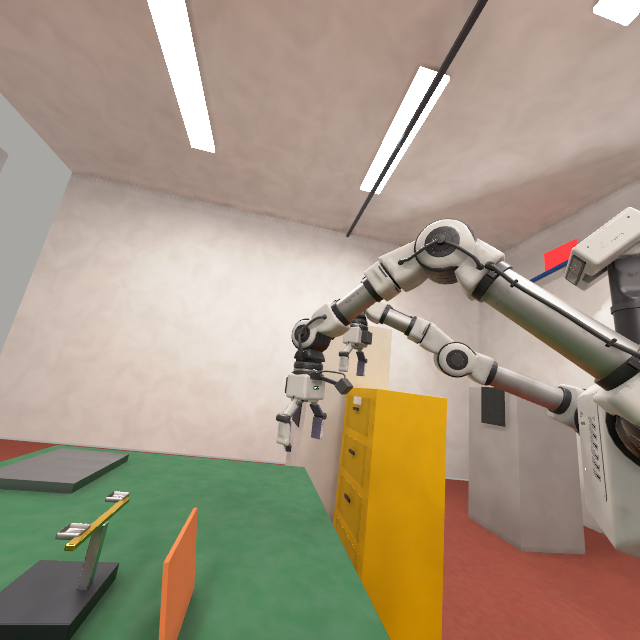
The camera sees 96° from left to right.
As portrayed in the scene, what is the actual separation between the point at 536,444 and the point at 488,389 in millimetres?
652

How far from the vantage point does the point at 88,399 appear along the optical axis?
4214mm

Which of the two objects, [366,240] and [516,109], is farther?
[366,240]

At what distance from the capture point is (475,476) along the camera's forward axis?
326.5 cm

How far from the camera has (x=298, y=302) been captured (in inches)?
202.12

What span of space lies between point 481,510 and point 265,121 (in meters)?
5.042

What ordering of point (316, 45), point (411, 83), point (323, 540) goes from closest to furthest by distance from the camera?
point (323, 540) → point (316, 45) → point (411, 83)

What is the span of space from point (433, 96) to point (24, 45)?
4.191 meters

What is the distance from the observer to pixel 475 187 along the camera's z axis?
4.025 m

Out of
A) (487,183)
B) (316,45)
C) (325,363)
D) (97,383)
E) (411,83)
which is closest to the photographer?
(325,363)

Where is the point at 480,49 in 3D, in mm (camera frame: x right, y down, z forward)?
(1385, -2335, 2485)

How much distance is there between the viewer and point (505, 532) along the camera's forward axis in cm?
278.3

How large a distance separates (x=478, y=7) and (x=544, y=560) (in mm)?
4474

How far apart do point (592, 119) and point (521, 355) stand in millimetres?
3240

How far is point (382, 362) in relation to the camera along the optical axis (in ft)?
7.804

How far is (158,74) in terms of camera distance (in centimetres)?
305.6

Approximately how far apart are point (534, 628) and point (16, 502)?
2.576 metres

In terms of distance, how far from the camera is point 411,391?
5188mm

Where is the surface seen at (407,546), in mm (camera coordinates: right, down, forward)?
(462, 1197, 1521)

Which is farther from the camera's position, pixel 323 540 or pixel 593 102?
pixel 593 102

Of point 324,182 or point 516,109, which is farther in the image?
point 324,182

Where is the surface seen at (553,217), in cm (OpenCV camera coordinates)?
(357.9, -157.1, 441.2)

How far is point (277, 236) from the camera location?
5323 millimetres
